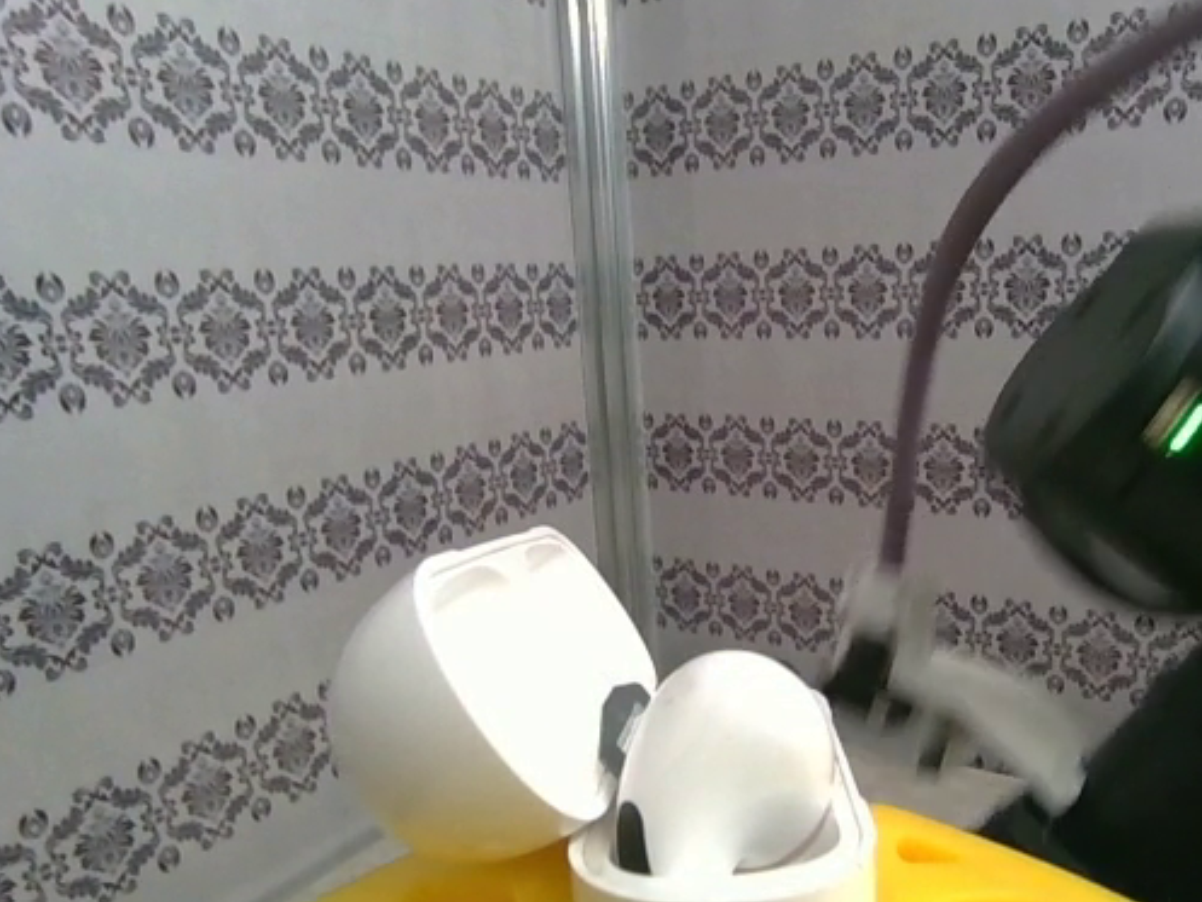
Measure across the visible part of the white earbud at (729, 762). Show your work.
True size ≈ 1.5 cm
Opposite edges: (625, 762), (835, 762)
Size in pixels = 835 - 625 = 210 px
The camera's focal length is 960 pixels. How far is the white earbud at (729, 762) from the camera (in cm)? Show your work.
Distance from the camera = focal length × true size / size in pixels = 960 × 1.5 / 210 = 6.9 cm
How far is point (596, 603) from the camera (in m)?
0.090
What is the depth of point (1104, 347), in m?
0.185
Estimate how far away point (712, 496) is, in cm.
83.2
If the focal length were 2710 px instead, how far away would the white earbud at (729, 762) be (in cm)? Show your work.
Distance from the camera = focal length × true size / size in pixels = 2710 × 1.5 / 210 = 19.4 cm
